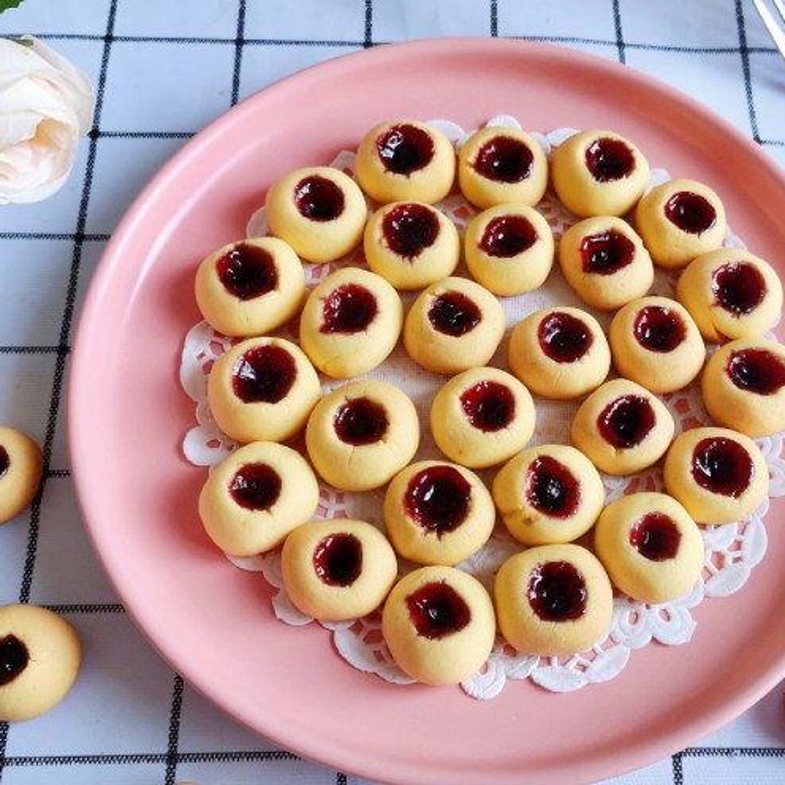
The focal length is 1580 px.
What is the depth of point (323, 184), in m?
0.460
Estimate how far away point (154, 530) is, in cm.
42.9
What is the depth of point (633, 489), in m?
0.444
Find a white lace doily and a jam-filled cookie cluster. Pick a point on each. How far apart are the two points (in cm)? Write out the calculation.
White lace doily: at (551, 429), depth ≈ 45.1 cm
Jam-filled cookie cluster: at (489, 396), depth ≈ 43.9 cm
Difference in the image plane ≈ 2.0 cm
Depth difference = 45.1 − 43.9 = 1.2 cm
Distance = √(difference in the image plane² + depth difference²) = √(2.0² + 1.2²) = 2.3 cm
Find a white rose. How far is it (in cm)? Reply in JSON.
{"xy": [2, 119], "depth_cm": 34.5}
